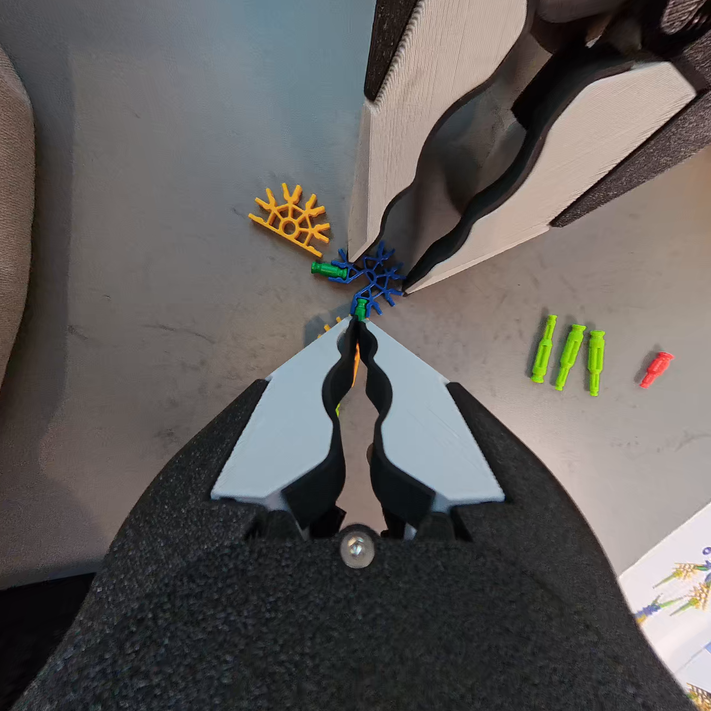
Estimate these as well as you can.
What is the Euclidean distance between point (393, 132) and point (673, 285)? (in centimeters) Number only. 17.6
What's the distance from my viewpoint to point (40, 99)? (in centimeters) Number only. 13.2
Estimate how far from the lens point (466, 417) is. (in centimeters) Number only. 8.3
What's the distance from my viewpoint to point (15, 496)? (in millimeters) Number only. 177
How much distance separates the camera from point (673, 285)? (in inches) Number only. 6.3
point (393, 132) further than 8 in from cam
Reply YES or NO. NO
